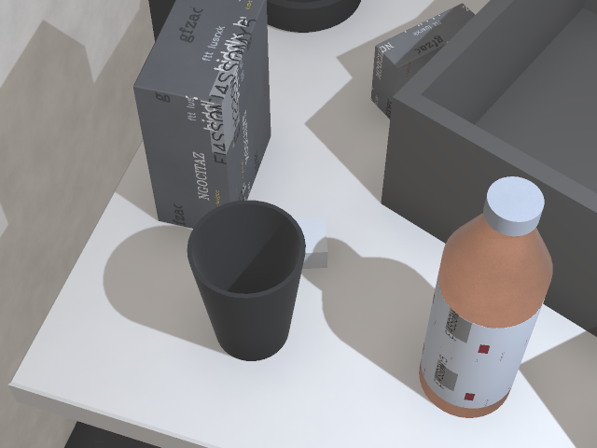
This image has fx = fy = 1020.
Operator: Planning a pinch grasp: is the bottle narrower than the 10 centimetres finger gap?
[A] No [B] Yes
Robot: B
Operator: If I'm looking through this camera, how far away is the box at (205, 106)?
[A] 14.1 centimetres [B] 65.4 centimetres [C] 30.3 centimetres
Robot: B
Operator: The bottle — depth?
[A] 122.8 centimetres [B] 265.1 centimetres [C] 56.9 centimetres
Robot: C
